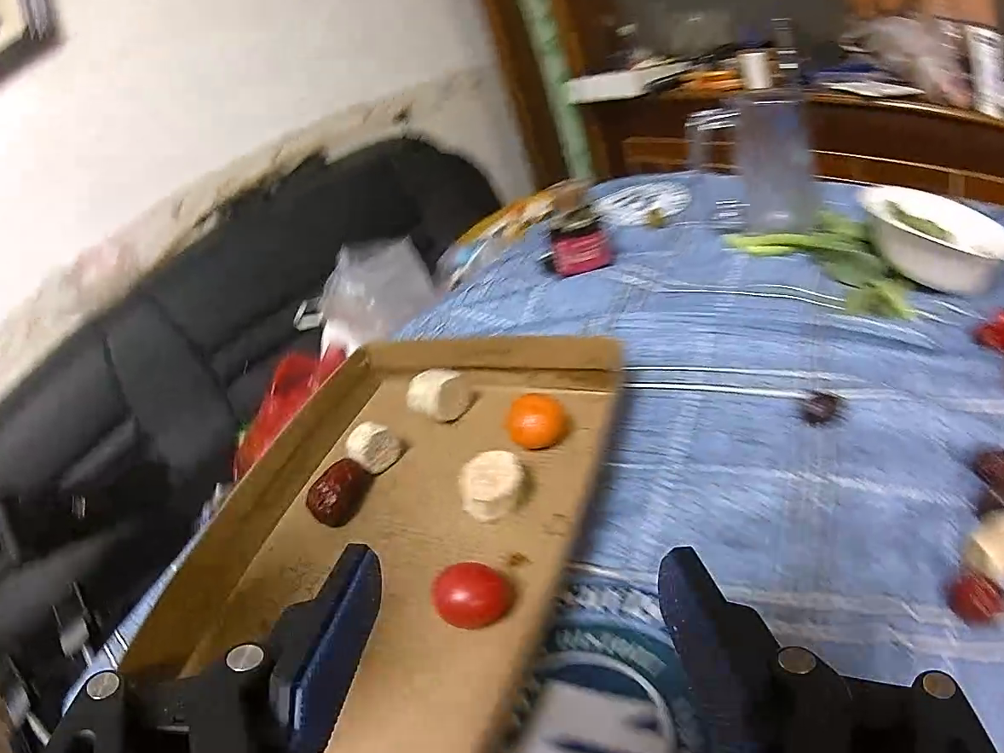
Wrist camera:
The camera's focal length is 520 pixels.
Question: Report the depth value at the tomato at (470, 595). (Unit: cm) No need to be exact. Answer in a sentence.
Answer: The estimated depth of the tomato at (470, 595) from the camera is 22 centimeters.

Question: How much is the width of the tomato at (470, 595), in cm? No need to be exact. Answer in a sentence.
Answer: The tomato at (470, 595) measures 4 centimeters across.

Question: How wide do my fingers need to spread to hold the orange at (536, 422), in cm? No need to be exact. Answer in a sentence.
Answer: The real width of the orange at (536, 422) is roughly 3 centimeters.

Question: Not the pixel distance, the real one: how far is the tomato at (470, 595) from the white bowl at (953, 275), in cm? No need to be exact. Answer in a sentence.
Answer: The actual distance between the tomato at (470, 595) and the white bowl at (953, 275) is close to 41 centimeters.

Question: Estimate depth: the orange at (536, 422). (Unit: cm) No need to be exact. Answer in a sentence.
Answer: From the lens, the orange at (536, 422) is about 29 centimeters away.

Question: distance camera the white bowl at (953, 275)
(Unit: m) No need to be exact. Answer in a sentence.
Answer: Measured from the camera, the white bowl at (953, 275) is 0.29 meters away.

